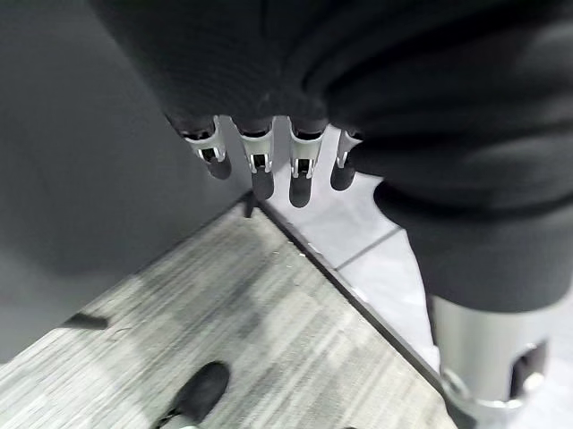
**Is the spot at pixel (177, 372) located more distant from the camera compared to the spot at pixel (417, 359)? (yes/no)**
No

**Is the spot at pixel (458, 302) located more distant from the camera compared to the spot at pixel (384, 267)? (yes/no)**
No

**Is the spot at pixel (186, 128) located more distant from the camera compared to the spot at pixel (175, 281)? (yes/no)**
No

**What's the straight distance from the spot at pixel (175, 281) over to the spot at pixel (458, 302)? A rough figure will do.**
About 0.66 m

